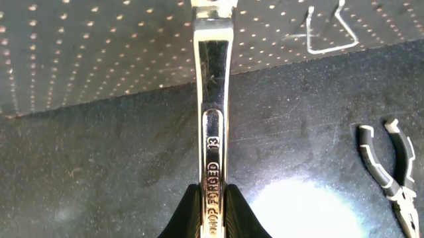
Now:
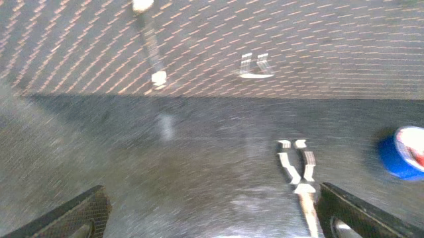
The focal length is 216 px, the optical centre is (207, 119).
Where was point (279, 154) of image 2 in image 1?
[361, 147]
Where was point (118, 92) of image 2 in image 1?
[125, 91]
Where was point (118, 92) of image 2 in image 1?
[126, 91]
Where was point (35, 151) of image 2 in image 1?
[57, 185]
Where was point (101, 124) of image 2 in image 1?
[117, 139]
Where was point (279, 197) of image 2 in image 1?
[362, 204]
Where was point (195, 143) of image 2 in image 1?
[240, 145]
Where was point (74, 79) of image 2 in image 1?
[64, 92]
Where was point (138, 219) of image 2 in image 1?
out of view
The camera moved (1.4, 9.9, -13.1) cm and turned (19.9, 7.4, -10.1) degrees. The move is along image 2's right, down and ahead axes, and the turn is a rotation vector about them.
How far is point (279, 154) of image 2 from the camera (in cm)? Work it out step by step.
In image 1: (361, 147)
Lens distortion: small
Without the rotation = (361, 147) rotated by (-19.9, -7.4, 10.1) degrees = (325, 251)
Disparity in y = 251 - 154 = 97 px
Pixels from centre = 251 - 119 = 132 px
Depth = (focal length * move down - pixels from centre * move ahead) / disparity = (216 * 9.9 - 132 * (-13.1)) / 97 = (2138.4 - (-1729.2)) / 97 = 3867.6 / 97 = 39.9 cm
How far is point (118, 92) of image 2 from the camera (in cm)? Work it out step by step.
In image 1: (125, 91)
Lens distortion: small
Without the rotation = (125, 91) rotated by (-19.9, -7.4, 10.1) degrees = (91, 150)
Disparity in y = 150 - 92 = 58 px
Pixels from centre = 150 - 119 = 31 px
Depth = (focal length * move down - pixels from centre * move ahead) / disparity = (216 * 9.9 - 31 * (-13.1)) / 58 = (2138.4 - (-406.1)) / 58 = 2544.5 / 58 = 43.9 cm
